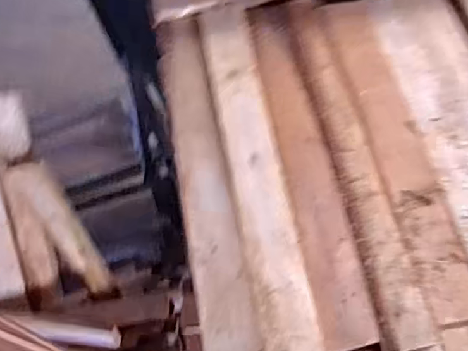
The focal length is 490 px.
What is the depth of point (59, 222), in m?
0.953
